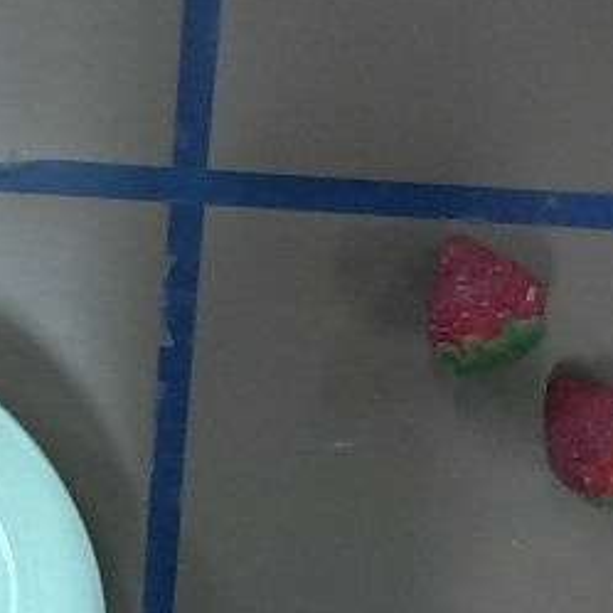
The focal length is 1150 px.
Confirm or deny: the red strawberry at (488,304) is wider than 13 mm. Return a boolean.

True

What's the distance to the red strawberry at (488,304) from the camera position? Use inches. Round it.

12 in.

